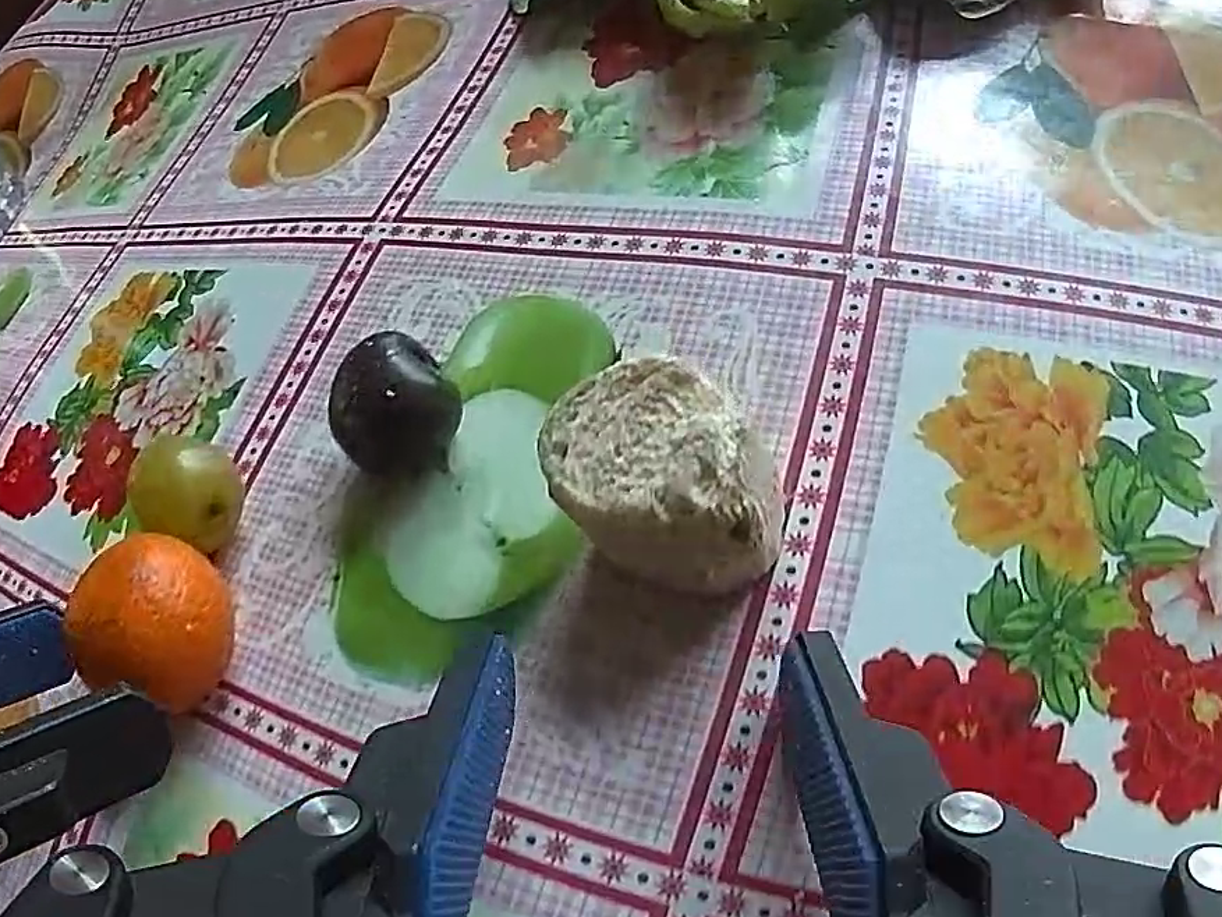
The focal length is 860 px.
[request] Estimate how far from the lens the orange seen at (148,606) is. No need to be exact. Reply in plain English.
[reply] Depth: 13 cm.
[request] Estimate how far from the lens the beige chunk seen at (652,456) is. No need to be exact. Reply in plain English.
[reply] Depth: 13 cm.
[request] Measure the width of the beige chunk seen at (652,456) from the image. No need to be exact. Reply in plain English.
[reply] The beige chunk seen at (652,456): about 3 cm.
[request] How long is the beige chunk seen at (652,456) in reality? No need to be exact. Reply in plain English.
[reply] It's about 4 cm long.
